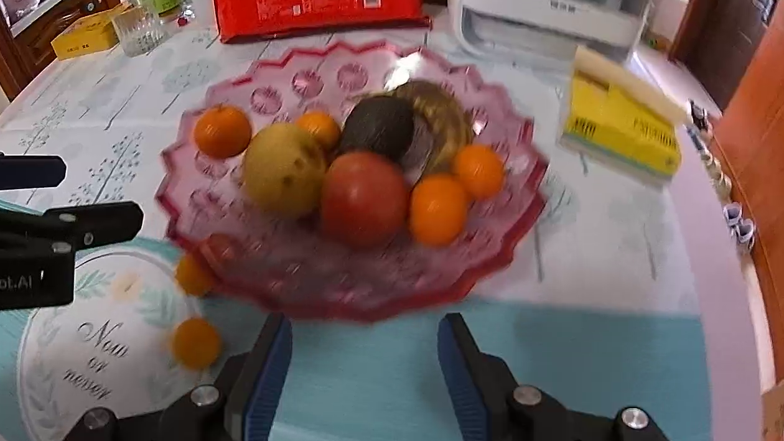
**Question:** Mirror the photo across its vertical centre line. From the red fruit near [364, 191], which way is the yellow tissue pack near [606, 121] now, left or right?
(A) right
(B) left
**Answer:** B

**Question:** After flipping this image so left swaps with right, is the yellow tissue pack near [606, 121] on the right or left?
(A) right
(B) left
**Answer:** B

**Question:** For a loop over y counting up from 0 in top-left-origin pixel coordinates, which is reached first, the yellow tissue pack near [606, 121] or the red fruit near [364, 191]?
(A) the red fruit
(B) the yellow tissue pack
**Answer:** B

**Question:** If a loop walks image rows from top to bottom, which of the yellow tissue pack near [606, 121] or the red fruit near [364, 191] does it hit last?
(A) the yellow tissue pack
(B) the red fruit
**Answer:** B

